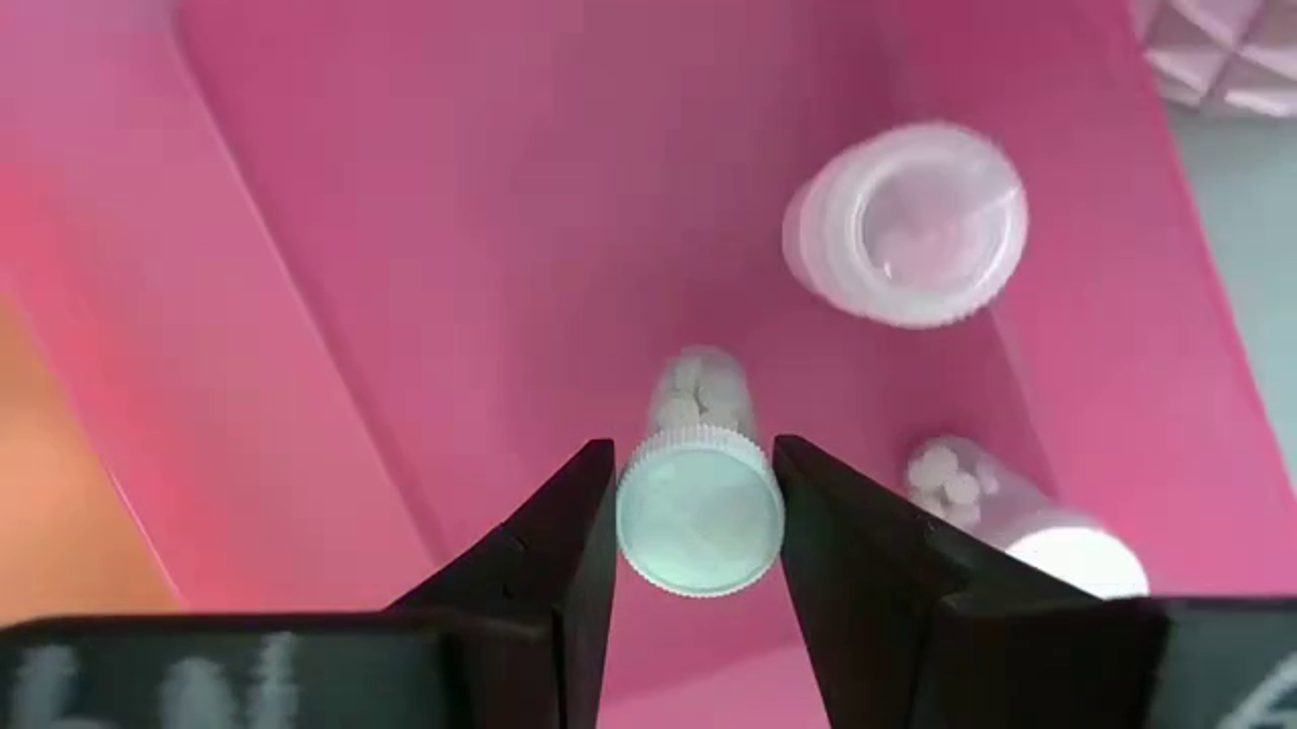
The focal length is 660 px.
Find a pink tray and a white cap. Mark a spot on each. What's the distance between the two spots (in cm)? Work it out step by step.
Pink tray: pixel (361, 306), depth ≈ 18.8 cm
White cap: pixel (700, 503), depth ≈ 10.1 cm
Offset in the image plane ≈ 9.7 cm
Depth offset = 18.8 - 10.1 = 8.7 cm
Straight-line distance = sqrt(offset in the image plane^2 + depth offset^2) = sqrt(9.7^2 + 8.7^2) = 13.0 cm
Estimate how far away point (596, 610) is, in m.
0.079
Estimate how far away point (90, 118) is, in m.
0.150
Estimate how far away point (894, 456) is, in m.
0.174
